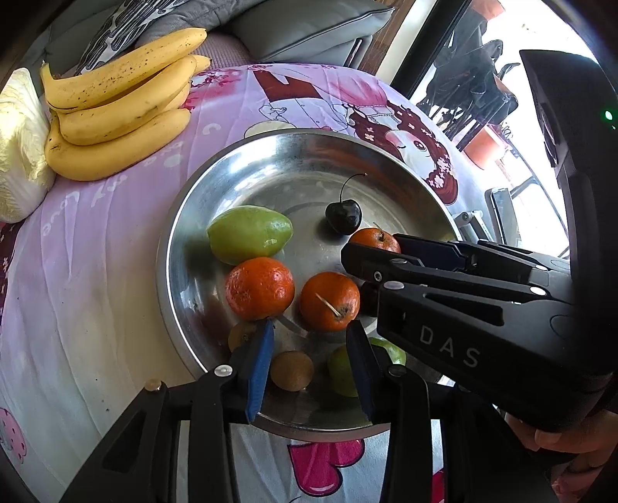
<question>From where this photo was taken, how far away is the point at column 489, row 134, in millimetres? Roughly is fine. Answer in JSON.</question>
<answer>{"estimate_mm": 1011}</answer>
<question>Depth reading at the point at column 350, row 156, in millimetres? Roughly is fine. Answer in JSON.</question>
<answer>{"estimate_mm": 199}</answer>
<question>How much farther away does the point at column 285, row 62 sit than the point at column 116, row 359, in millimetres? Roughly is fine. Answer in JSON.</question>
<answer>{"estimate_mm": 208}</answer>
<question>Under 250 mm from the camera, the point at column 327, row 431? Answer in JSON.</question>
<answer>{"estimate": true}</answer>
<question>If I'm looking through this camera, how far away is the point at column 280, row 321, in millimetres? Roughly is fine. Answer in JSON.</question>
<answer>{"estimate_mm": 153}</answer>
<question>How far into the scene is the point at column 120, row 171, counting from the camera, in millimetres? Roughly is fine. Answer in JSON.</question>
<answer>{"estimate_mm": 163}</answer>
